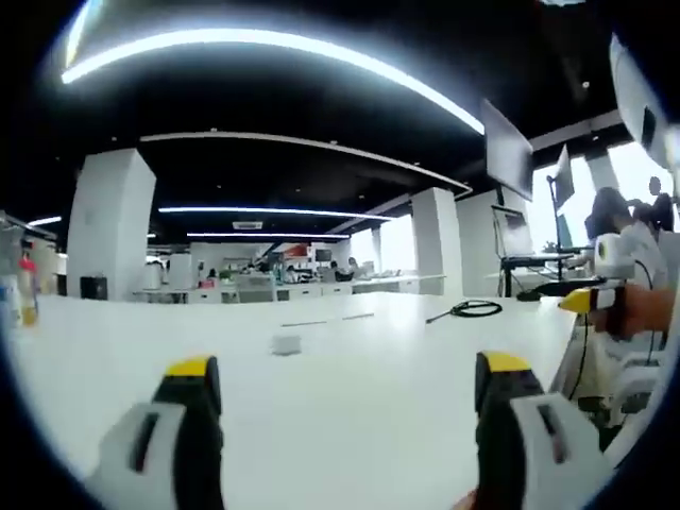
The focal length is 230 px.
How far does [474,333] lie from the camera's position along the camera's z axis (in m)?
0.380

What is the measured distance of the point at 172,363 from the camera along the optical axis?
25.1 cm

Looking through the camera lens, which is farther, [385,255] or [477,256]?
[385,255]

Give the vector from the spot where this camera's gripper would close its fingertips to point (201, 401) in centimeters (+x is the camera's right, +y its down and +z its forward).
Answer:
(-5.7, 1.0, -6.1)

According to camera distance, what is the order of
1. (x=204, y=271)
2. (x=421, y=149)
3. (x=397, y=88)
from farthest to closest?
(x=204, y=271) → (x=421, y=149) → (x=397, y=88)

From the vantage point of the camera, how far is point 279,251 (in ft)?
21.208

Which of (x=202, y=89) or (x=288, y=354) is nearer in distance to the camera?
(x=288, y=354)

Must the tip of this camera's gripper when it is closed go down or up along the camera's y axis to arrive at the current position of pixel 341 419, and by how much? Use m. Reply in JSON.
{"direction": "down", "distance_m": 0.108}

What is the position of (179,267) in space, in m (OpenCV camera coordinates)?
(-1.865, 0.153, 2.013)

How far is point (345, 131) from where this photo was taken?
278.5 centimetres

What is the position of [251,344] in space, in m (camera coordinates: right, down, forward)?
(-0.193, 0.188, 0.407)

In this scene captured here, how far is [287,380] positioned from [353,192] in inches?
191.85

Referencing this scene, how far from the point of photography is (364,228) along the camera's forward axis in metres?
6.530

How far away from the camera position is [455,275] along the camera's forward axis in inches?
169.57

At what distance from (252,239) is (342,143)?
13.982 ft

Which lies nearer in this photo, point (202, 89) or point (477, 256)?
point (202, 89)

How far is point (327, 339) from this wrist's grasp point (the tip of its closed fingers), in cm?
35.9

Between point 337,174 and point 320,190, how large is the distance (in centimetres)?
74.4

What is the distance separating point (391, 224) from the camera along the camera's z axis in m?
6.137

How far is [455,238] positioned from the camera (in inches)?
175.78

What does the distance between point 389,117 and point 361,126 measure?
0.411m

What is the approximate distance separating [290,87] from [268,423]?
2.654m

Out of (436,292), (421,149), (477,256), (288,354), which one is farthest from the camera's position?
(477,256)

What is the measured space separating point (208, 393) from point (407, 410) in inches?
7.30

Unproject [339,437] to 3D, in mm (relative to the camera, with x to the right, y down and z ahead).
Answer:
(-5, 156, 143)

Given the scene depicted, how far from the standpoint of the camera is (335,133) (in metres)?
2.812

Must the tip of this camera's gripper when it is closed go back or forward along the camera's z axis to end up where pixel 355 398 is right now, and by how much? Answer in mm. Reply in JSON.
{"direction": "forward", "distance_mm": 86}
